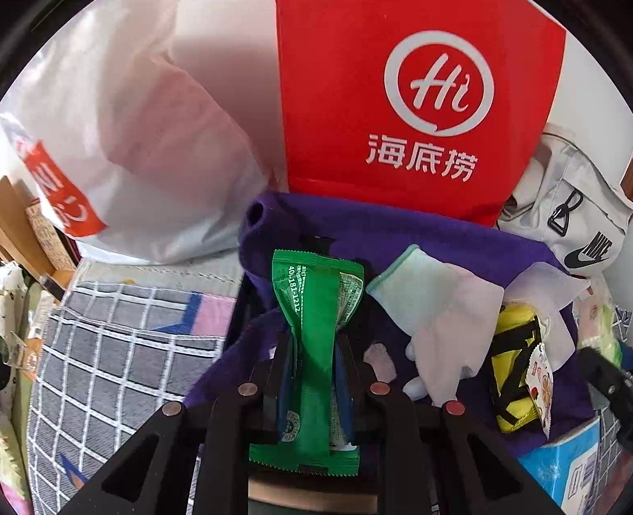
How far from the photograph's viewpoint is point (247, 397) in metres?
0.070

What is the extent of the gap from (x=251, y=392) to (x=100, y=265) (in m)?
0.261

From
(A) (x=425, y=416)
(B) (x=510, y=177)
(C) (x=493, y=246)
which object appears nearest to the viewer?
(A) (x=425, y=416)

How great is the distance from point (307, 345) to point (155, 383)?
0.136 m

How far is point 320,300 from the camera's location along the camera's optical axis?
12.5 cm

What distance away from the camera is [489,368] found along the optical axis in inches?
5.59

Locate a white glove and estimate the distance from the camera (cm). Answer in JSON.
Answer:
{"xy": [449, 311], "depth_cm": 15.4}

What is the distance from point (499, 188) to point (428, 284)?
126mm

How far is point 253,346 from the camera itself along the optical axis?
0.485ft

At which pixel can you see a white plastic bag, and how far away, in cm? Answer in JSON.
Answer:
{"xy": [133, 138], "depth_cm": 10.0}

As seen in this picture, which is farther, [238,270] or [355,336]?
[238,270]

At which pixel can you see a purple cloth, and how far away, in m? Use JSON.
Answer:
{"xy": [397, 235], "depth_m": 0.228}

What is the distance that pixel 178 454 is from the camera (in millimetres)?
46

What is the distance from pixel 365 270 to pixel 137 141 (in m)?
0.197

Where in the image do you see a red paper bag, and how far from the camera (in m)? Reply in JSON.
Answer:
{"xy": [418, 96], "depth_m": 0.140}

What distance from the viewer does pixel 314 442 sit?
0.291ft

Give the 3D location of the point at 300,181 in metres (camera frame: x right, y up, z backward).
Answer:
(-0.014, 0.069, -0.220)

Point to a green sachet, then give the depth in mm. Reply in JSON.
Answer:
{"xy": [316, 320], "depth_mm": 120}

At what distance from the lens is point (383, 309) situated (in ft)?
0.618

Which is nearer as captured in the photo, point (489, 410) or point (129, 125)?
point (129, 125)

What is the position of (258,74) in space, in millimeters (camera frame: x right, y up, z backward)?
(-62, 204, -216)

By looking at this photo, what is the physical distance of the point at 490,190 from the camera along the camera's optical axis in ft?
0.623
